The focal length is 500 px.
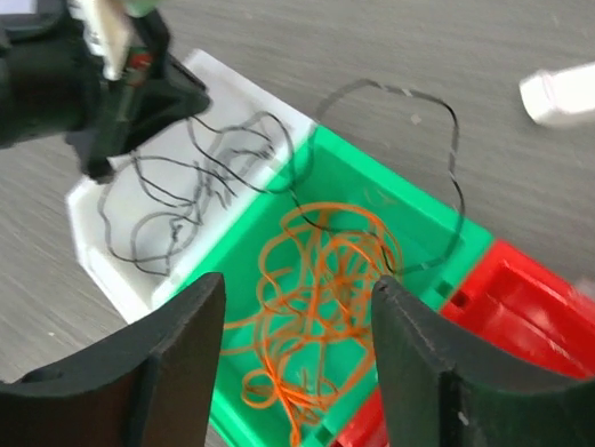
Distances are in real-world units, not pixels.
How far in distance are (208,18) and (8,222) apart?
273 mm

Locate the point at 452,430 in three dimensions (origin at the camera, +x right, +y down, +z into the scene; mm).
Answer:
(21, 28, 66)

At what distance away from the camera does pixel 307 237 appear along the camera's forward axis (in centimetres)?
32.0

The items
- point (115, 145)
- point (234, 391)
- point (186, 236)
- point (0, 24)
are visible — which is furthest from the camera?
point (186, 236)

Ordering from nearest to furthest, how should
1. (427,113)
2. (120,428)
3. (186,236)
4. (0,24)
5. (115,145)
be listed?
(120,428) → (0,24) → (115,145) → (427,113) → (186,236)

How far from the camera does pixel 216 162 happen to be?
1.318ft

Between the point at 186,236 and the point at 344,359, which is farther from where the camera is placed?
the point at 186,236

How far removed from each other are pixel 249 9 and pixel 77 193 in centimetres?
23.9

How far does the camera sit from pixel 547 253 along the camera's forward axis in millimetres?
295

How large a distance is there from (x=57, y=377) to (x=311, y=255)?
26.2 cm

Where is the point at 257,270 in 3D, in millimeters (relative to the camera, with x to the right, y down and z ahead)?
(-25, 29, 310)

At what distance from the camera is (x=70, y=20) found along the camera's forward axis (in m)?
0.22

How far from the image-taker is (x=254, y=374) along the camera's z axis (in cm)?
31.4

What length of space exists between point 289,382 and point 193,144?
188mm

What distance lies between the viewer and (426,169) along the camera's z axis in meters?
0.34

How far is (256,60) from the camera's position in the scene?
17.11 inches

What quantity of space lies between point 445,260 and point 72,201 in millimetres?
251

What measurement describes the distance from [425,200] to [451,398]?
0.632 ft

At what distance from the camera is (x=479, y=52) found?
36.0cm

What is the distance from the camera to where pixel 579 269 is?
286mm

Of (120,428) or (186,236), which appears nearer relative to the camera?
(120,428)

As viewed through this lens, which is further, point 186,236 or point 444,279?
point 186,236

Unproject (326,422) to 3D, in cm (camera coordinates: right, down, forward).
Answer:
(1.4, 9.3, 23.0)
